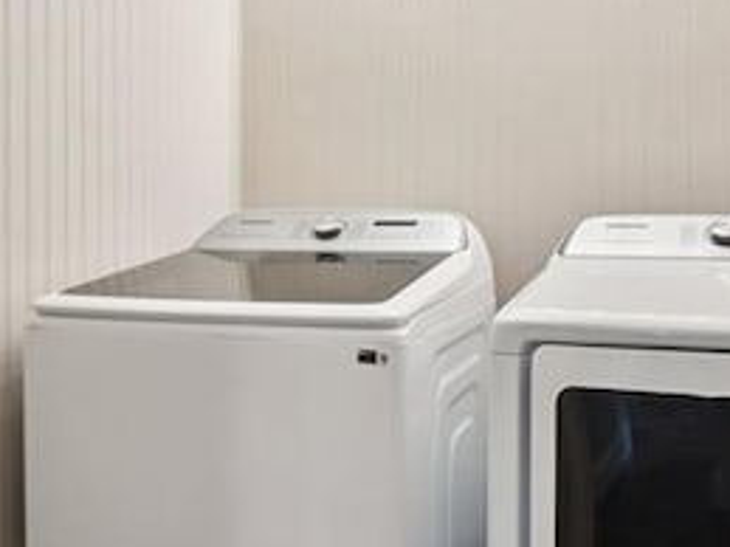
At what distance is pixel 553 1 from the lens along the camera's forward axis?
7.13 ft

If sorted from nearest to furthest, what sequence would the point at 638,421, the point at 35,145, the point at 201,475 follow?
1. the point at 638,421
2. the point at 201,475
3. the point at 35,145

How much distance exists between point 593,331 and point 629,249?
2.29ft

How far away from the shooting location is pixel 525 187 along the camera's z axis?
2.24 meters

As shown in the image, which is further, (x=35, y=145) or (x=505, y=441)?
(x=35, y=145)

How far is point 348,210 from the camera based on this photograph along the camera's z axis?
85.1 inches

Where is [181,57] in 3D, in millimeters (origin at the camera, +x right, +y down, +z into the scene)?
(-489, -587, 2208)

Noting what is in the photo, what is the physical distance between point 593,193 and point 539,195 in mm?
144

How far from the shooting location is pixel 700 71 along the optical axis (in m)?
2.07

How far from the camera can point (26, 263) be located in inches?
67.0

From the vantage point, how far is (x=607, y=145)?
216cm

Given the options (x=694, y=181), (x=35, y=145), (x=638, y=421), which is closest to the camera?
(x=638, y=421)

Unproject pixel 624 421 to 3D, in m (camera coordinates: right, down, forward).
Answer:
(0.39, 0.22, 1.22)

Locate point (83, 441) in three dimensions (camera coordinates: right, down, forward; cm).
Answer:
(-50, 30, 152)

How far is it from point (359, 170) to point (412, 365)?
3.68 feet

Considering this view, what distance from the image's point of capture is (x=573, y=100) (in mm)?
2181

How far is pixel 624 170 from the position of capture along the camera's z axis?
2151 millimetres

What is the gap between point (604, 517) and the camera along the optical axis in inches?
48.5

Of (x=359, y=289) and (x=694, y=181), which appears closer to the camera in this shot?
(x=359, y=289)

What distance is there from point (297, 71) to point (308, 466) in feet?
4.62

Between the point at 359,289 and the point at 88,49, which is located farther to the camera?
the point at 88,49

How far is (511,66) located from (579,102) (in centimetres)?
21

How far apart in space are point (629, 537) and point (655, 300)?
1.21ft
